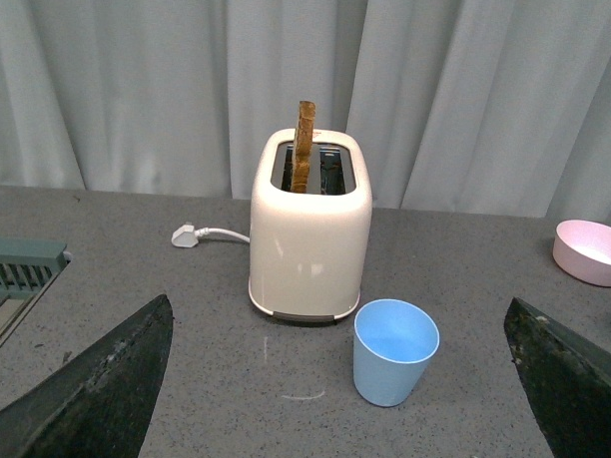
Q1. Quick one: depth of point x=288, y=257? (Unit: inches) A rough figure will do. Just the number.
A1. 16

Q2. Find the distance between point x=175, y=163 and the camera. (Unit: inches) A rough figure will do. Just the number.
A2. 27

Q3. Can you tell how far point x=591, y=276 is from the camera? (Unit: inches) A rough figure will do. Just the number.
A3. 22

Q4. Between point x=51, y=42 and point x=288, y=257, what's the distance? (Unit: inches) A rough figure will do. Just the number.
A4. 20

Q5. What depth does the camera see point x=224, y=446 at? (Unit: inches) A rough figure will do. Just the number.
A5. 13

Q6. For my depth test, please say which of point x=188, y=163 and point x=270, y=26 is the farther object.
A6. point x=188, y=163

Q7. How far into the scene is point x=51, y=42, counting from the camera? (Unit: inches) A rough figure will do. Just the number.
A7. 23

